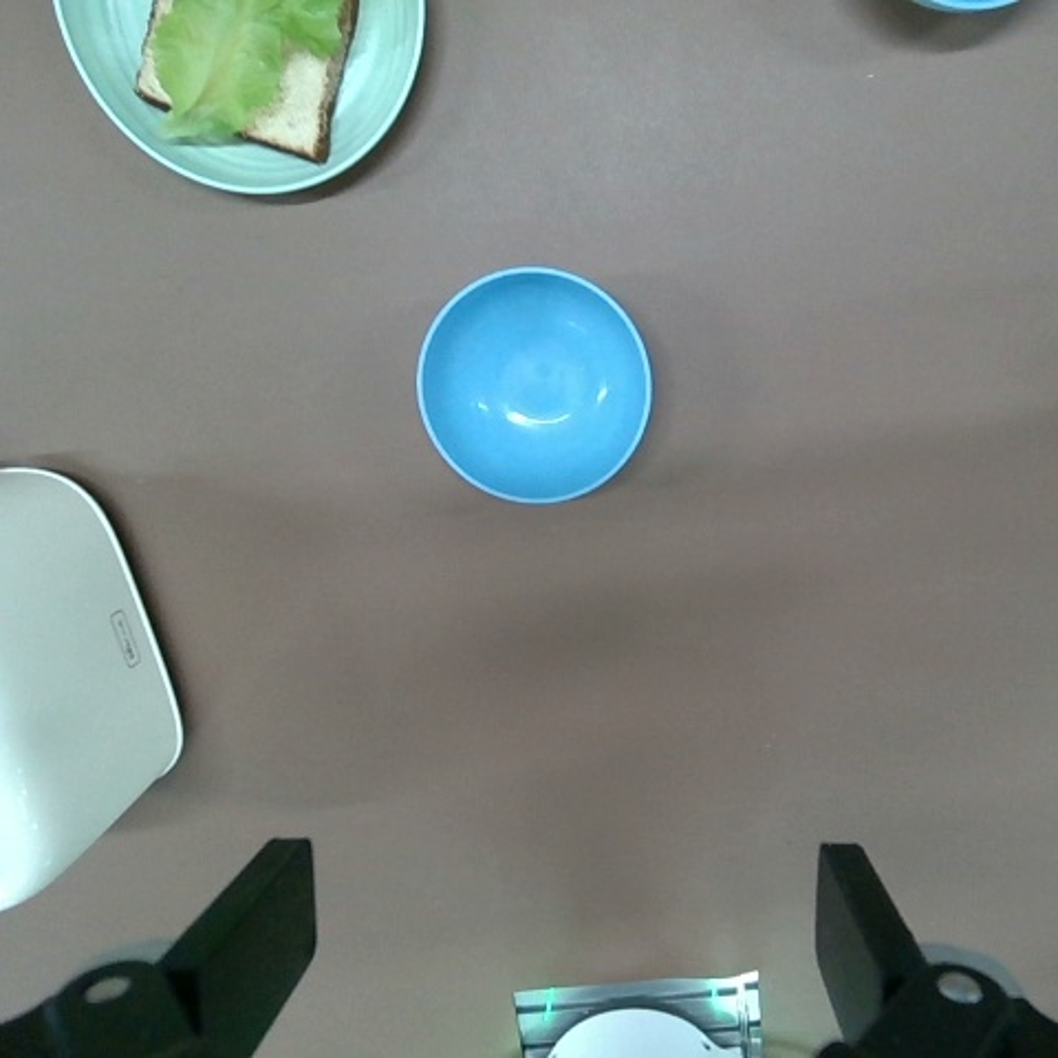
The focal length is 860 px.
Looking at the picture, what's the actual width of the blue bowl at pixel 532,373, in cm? 13.4 cm
